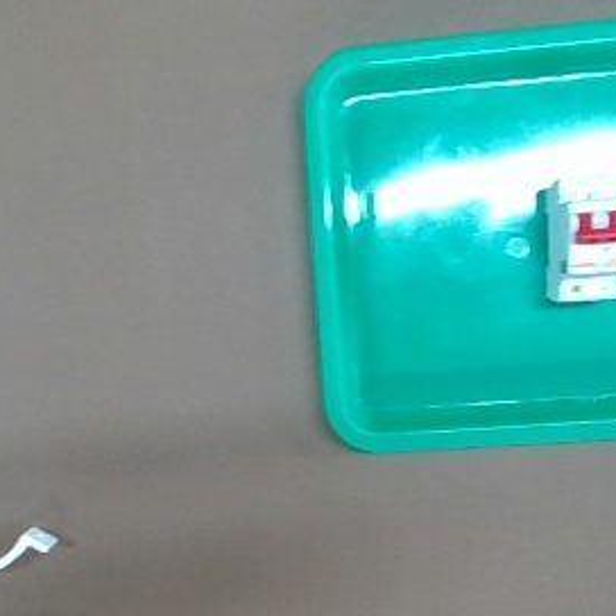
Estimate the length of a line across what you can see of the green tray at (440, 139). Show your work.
Physical span ~ 26.3 cm
Edges: (569, 25), (601, 438)
Span in the image = sqrt((601 - 569)**2 + (438 - 25)**2) = 414 px
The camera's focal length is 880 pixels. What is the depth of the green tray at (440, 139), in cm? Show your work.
Depth = focal length * physical span / span in the image = 880 * 26.3 / 414 = 55.9 cm
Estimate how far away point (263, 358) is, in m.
0.62
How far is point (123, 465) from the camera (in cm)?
64.6
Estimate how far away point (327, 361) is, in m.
0.60
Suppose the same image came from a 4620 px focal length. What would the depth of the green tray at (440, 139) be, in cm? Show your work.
Depth = focal length * physical span / span in the image = 4620 * 26.3 / 414 = 293.5 cm
